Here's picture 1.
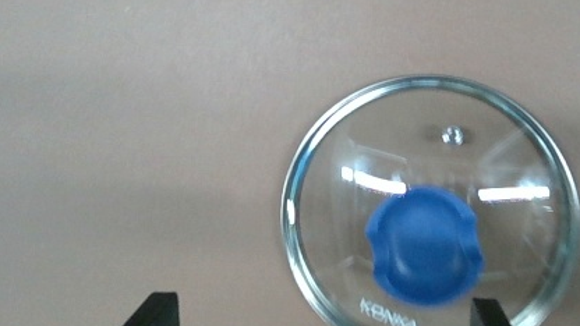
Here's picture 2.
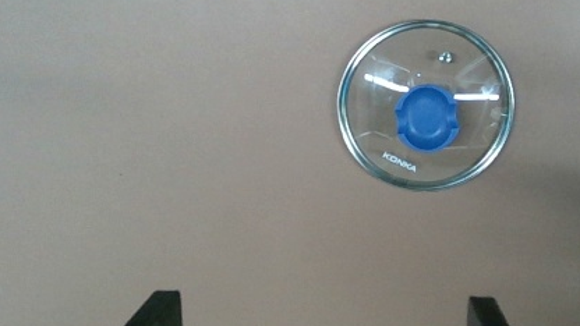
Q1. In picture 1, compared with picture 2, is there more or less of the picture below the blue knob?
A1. less

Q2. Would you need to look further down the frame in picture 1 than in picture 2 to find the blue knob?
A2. yes

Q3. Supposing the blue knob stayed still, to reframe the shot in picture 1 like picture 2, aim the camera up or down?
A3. down

